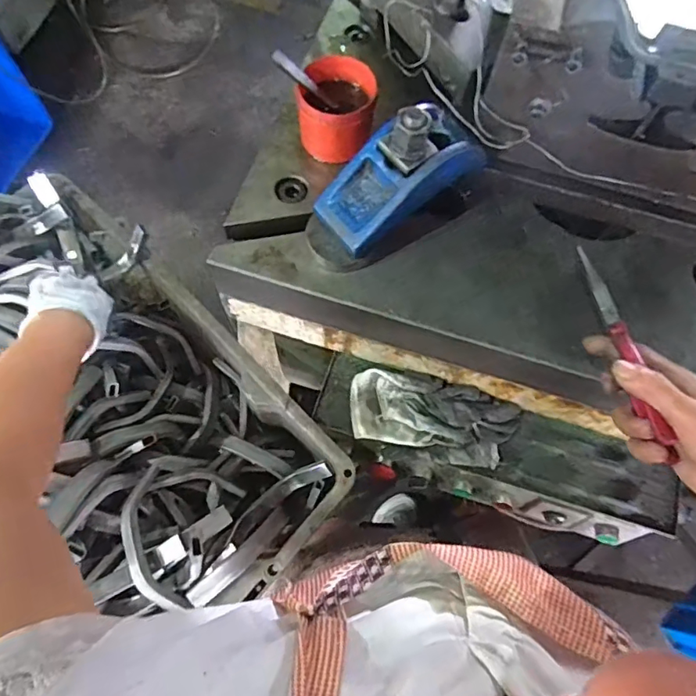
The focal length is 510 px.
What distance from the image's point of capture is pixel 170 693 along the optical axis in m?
0.180

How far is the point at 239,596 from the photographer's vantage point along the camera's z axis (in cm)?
51.6

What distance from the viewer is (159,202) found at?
5.184 ft

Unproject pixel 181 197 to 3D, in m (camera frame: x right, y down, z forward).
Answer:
(-0.489, -0.441, 1.494)

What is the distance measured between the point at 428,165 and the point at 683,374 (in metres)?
0.260

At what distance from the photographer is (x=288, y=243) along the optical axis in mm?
514

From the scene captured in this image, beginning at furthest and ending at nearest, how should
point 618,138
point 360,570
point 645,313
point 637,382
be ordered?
point 645,313 → point 618,138 → point 637,382 → point 360,570

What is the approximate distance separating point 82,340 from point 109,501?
19.6cm

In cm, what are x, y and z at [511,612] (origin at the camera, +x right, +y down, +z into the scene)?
(8.5, 13.8, 26.6)

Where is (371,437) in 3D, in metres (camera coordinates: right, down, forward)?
(0.026, 0.100, 0.572)

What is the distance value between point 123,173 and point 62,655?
1.686m

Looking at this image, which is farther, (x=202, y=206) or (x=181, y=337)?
(x=202, y=206)

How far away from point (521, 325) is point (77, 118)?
1697mm

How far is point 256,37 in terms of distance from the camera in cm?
175.1

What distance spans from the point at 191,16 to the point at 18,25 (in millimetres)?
551

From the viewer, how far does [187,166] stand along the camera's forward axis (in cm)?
147.5

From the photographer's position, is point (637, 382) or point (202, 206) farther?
point (202, 206)

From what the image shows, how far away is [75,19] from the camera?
1.723 meters

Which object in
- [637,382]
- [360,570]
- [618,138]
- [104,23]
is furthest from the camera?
[104,23]

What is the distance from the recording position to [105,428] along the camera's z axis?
576 mm

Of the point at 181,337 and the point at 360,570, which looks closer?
the point at 360,570

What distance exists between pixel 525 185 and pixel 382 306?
194mm

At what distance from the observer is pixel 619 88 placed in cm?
41.9
